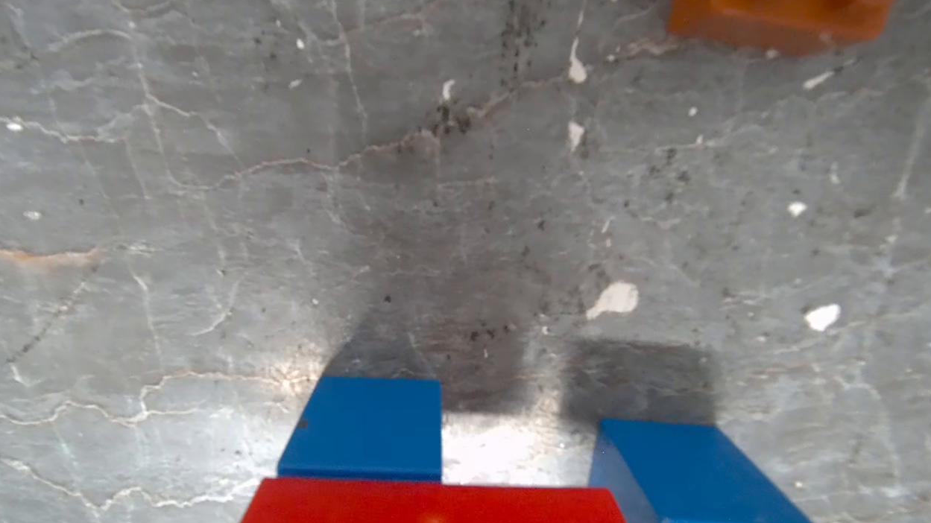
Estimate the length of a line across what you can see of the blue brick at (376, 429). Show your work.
Physical size ~ 3.2 cm
Endpoints: (296, 427), (441, 431)
Size in the image = sqrt((441 - 296)**2 + (431 - 427)**2) = 145 px
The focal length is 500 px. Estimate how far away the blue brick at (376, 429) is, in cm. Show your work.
Depth = focal length * physical size / size in the image = 500 * 3.2 / 145 = 11.0 cm
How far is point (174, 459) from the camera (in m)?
0.14
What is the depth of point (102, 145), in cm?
11.5
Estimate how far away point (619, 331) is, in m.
0.13
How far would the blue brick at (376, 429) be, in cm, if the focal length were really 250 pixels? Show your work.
Depth = focal length * physical size / size in the image = 250 * 3.2 / 145 = 5.5 cm
